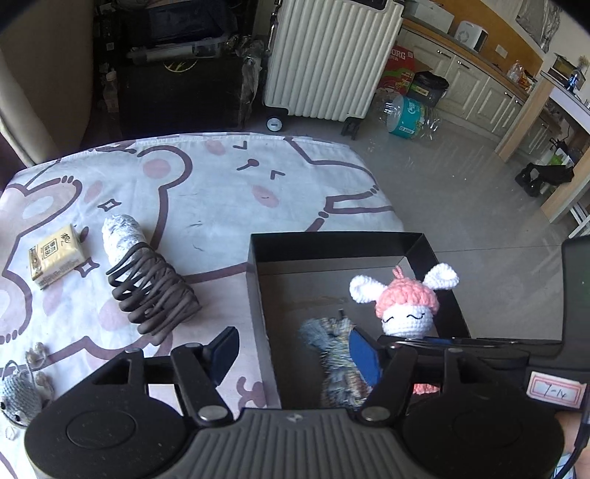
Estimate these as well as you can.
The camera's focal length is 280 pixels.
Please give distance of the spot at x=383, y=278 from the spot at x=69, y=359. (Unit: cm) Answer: 36.9 cm
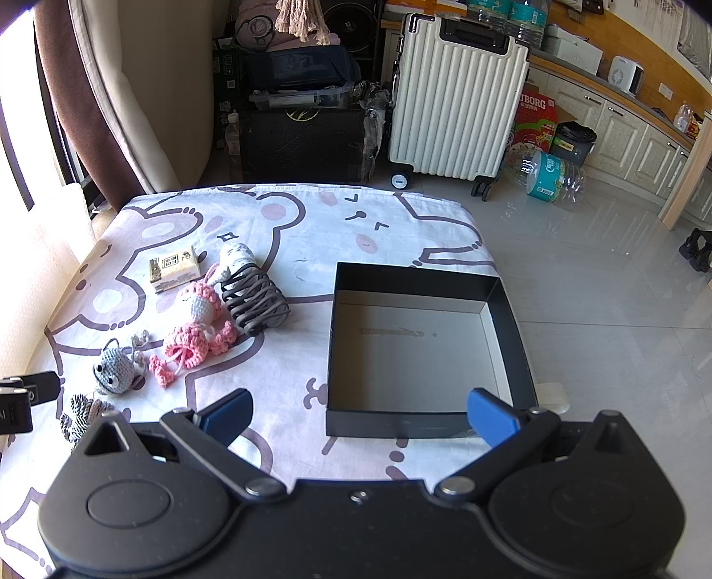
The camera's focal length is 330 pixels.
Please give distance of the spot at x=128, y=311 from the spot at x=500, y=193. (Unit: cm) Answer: 109.9 cm
